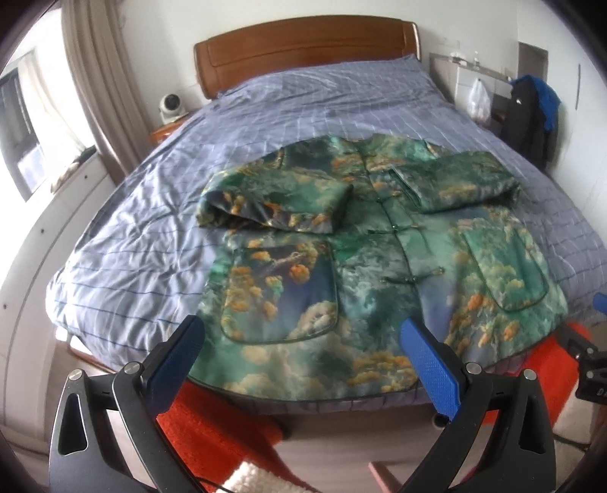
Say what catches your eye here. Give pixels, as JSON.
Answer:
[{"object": "beige curtain", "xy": [103, 87]}]

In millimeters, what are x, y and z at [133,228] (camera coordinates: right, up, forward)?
(-418, 61, 477)

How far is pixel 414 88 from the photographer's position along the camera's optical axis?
113.9cm

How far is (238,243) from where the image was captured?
355mm

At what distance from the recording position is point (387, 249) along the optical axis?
0.285 meters

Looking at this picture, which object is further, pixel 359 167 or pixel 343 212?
pixel 359 167

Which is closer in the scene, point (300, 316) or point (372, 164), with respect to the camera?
point (300, 316)

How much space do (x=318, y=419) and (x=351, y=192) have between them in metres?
0.681

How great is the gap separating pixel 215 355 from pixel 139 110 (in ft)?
8.360

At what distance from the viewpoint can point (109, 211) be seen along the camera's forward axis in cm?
59.3

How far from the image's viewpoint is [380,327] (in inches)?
8.67

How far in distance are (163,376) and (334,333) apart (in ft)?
0.616

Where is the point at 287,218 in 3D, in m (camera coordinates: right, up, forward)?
(-0.018, 0.045, 0.307)

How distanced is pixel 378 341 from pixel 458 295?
0.111 meters

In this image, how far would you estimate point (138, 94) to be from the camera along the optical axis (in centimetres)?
153.4

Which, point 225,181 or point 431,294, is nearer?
point 431,294

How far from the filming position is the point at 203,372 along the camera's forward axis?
225 millimetres

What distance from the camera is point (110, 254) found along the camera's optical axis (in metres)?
0.427
